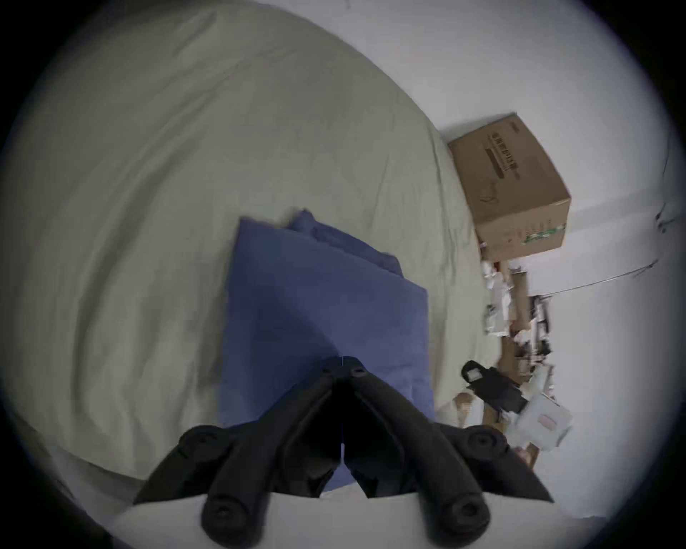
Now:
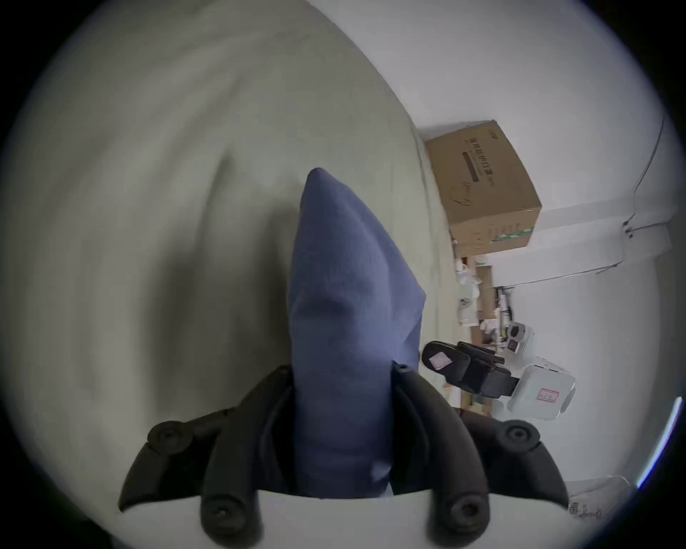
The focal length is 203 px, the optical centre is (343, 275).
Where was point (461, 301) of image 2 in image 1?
[488, 307]
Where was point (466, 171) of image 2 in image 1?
[491, 168]
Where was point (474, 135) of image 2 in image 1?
[496, 130]
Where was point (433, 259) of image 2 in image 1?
[446, 255]
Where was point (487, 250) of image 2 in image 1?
[519, 253]
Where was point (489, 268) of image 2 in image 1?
[524, 275]
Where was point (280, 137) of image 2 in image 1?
[241, 132]
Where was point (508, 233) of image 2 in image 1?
[539, 232]
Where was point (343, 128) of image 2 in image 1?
[320, 120]
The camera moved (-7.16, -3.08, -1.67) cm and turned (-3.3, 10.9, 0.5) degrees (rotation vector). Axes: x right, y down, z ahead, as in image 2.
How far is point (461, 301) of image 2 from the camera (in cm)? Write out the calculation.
In image 1: (488, 307)
Lens distortion: too large to triangulate
Depth ≈ 77.4 cm
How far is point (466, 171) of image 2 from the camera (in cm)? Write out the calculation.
In image 1: (491, 168)
Lens distortion: too large to triangulate
Depth ≈ 81.9 cm
